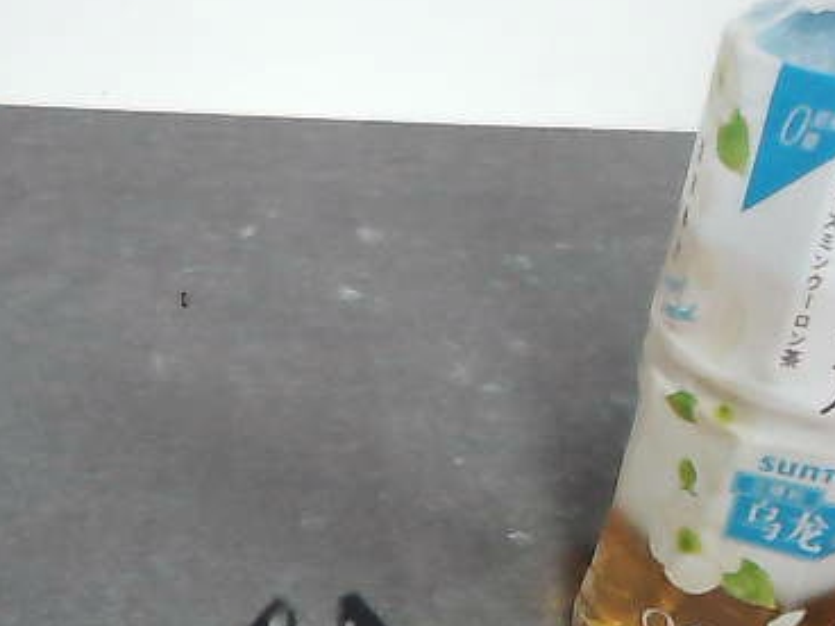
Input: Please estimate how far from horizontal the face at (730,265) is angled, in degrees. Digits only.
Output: 88
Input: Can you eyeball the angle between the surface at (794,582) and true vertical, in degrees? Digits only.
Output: 5
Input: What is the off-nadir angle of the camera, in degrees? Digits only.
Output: 63
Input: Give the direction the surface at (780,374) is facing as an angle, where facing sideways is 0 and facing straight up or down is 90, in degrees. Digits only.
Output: 1
